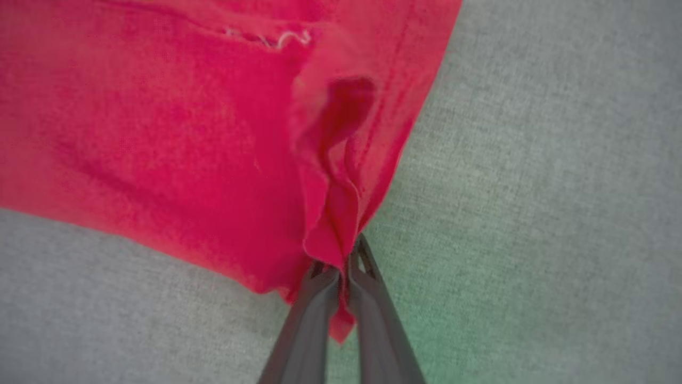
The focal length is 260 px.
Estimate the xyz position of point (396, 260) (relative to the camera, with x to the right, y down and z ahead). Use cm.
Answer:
(2.2, 2.6, 10.2)

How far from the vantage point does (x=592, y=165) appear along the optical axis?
105 millimetres

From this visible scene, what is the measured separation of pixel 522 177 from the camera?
10.3 cm

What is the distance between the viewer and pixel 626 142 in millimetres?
106

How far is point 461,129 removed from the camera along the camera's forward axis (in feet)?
0.34

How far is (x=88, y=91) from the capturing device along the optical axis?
0.289 ft

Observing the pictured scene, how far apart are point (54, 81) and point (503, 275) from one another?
182mm

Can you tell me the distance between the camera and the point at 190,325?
0.10m

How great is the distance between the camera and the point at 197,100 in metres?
0.09

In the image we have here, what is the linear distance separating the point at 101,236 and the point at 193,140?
0.05m

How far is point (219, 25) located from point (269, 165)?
1.99 inches

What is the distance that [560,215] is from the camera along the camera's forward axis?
10.4 centimetres

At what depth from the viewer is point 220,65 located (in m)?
0.09

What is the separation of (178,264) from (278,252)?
39 millimetres

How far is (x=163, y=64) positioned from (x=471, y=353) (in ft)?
0.52

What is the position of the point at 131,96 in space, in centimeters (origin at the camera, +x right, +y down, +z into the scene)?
(-7.2, -3.3, 8.9)

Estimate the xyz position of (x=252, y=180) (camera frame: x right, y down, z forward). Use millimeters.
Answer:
(-30, -4, 92)

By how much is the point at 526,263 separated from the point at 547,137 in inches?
2.03
